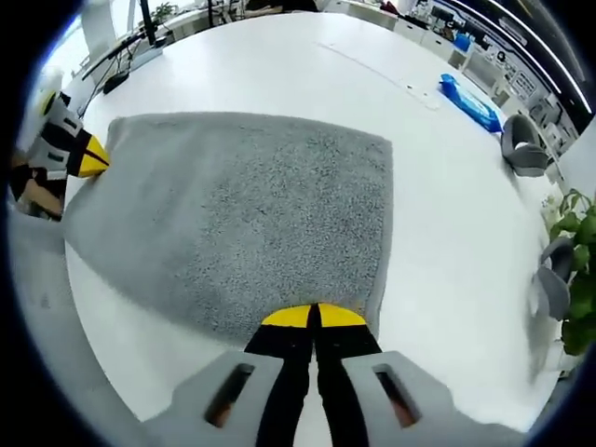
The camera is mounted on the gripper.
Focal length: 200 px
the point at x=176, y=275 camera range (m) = 0.11
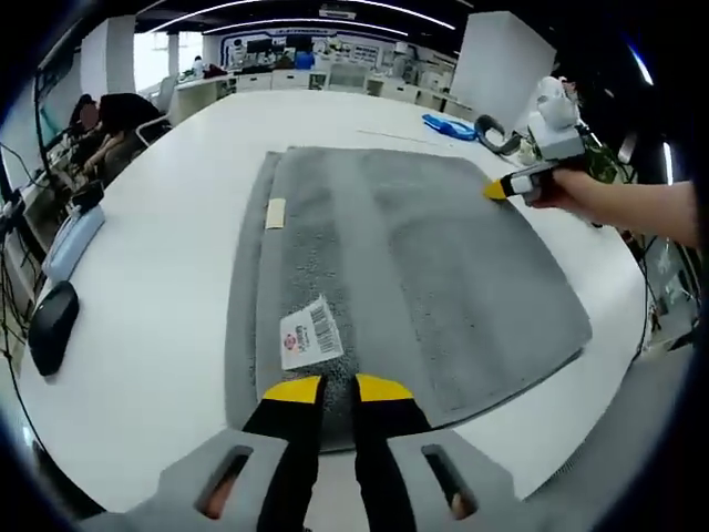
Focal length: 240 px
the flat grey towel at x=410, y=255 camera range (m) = 0.18
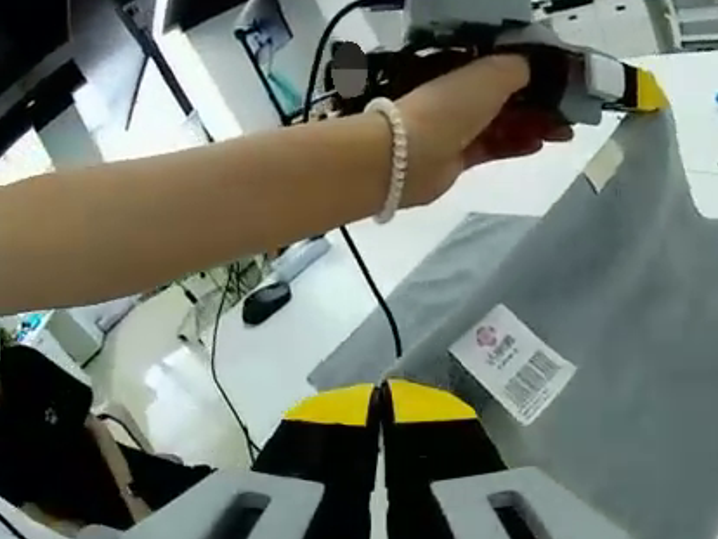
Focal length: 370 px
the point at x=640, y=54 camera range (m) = 1.62
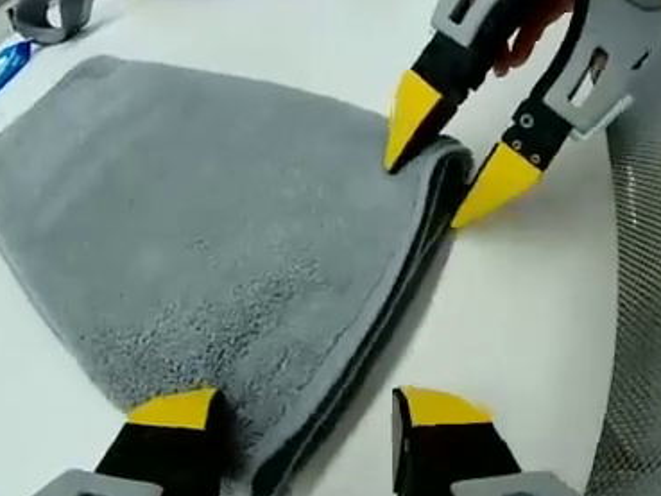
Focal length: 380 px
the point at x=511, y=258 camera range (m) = 0.15
